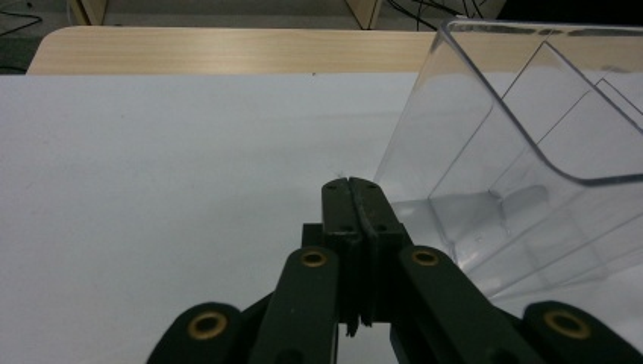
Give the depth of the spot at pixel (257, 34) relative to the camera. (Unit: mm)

300

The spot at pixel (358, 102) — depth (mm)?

234

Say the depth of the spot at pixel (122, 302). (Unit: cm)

13.1

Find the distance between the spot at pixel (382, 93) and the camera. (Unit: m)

0.245

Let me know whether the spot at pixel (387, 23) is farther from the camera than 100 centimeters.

Yes.

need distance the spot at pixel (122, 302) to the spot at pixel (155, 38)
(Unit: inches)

9.0

